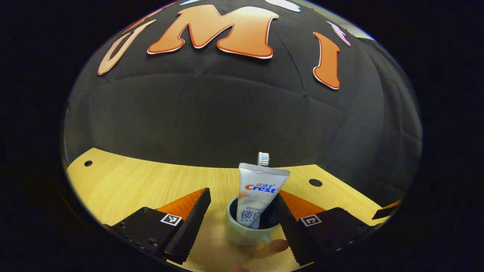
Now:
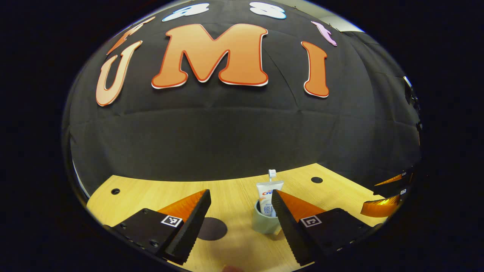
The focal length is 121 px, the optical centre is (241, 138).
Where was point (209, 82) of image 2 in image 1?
[205, 49]
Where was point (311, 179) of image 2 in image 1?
[309, 181]
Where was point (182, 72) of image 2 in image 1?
[179, 39]
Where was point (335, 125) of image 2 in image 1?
[342, 123]
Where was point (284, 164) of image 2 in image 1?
[280, 159]
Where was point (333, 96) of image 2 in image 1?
[343, 91]
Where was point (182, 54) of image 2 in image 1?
[185, 26]
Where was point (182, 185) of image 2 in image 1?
[155, 165]
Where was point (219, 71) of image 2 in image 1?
[219, 39]
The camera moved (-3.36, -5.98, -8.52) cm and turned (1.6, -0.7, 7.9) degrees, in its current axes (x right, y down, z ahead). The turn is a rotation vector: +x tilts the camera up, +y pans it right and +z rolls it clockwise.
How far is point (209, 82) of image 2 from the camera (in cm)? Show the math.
In image 1: (205, 49)
Lens distortion: too large to triangulate
Depth by eye ≈ 33.2 cm
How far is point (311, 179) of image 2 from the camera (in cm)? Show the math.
In image 1: (309, 181)
Lens distortion: too large to triangulate
Depth by eye ≈ 47.3 cm
